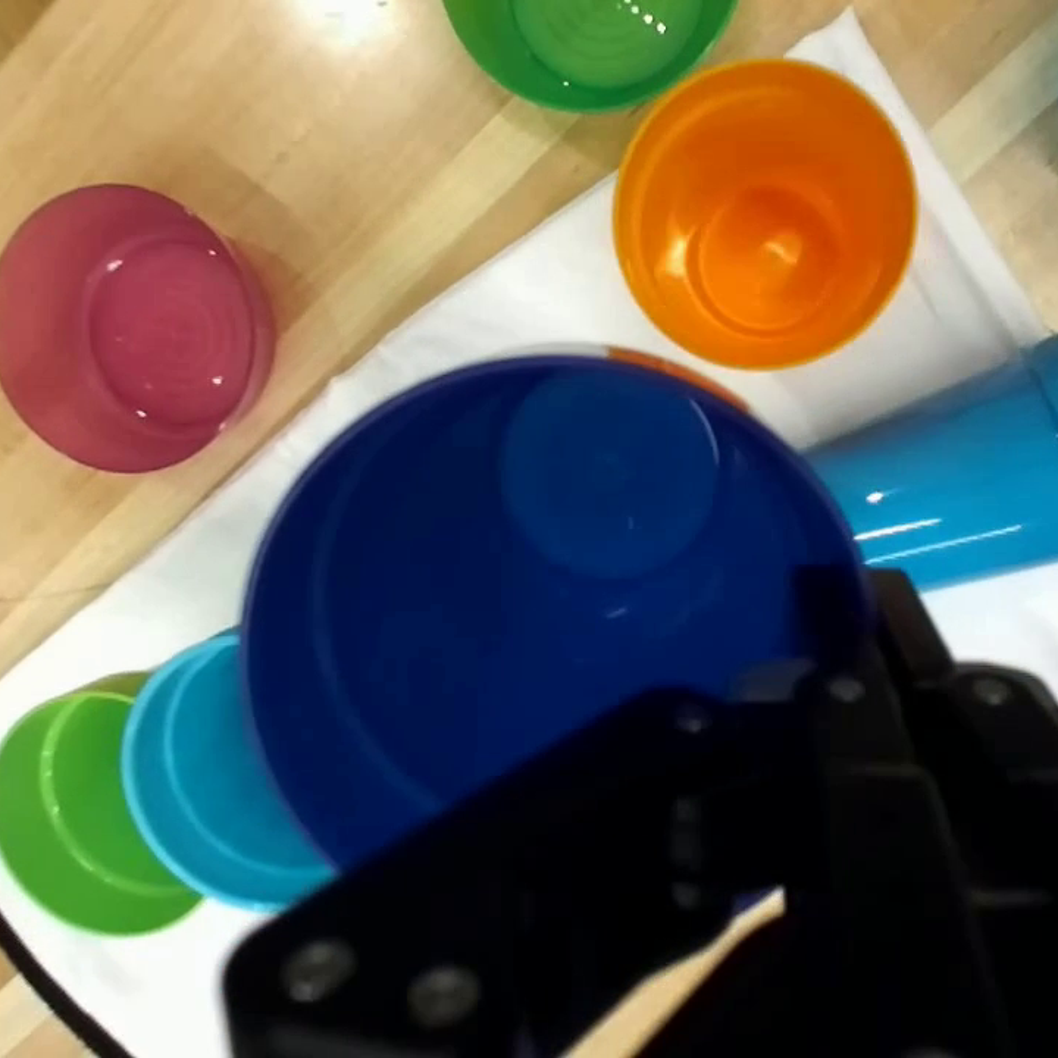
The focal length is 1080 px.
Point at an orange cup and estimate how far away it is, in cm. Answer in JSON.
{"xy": [766, 203], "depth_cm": 45.4}
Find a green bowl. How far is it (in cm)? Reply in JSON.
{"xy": [584, 56], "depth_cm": 45.5}
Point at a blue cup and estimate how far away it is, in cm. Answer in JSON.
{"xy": [1008, 479], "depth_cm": 37.6}
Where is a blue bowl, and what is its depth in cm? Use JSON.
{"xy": [551, 526], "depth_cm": 22.3}
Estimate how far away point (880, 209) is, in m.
0.420
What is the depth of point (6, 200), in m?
0.500
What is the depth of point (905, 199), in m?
0.406
